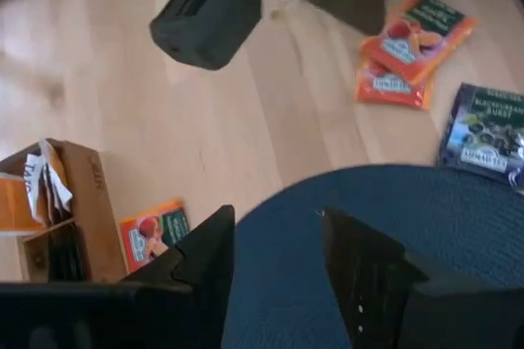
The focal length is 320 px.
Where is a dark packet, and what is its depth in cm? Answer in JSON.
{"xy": [498, 120], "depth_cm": 25.5}
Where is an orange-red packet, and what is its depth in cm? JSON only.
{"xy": [383, 87], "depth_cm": 28.4}
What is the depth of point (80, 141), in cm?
37.4
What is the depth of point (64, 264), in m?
0.284
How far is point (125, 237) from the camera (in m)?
0.329
